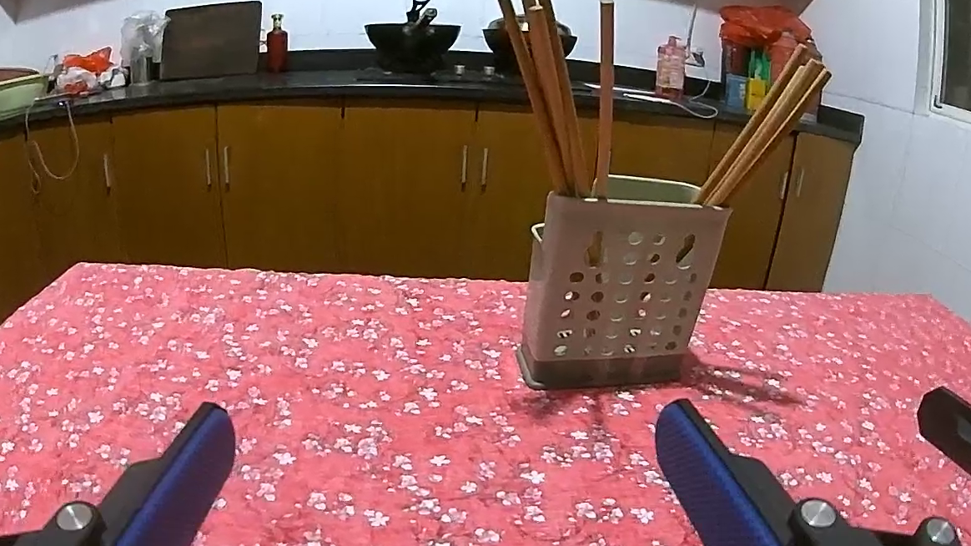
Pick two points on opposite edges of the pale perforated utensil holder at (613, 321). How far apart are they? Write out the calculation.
Physical span ≈ 15.7 cm
Edges: (611, 385), (636, 177)
Span in the image = √((636 - 611)² + (385 - 177)²) = 209 px
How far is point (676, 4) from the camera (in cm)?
184.9
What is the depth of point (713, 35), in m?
1.905
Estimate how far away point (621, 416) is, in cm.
33.5
